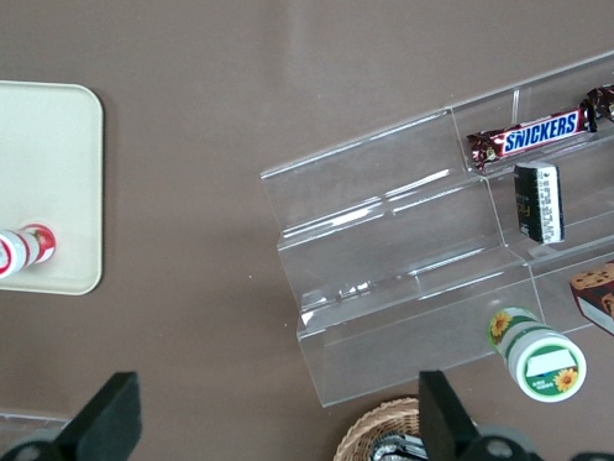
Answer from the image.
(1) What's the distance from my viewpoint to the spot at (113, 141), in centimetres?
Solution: 59.5
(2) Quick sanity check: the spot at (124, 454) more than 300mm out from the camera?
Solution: no
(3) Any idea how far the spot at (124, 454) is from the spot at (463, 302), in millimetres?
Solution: 436
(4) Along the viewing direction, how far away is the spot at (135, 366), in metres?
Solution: 0.648
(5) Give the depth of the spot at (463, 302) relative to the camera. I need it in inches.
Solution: 20.3
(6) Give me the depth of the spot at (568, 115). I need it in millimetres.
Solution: 489
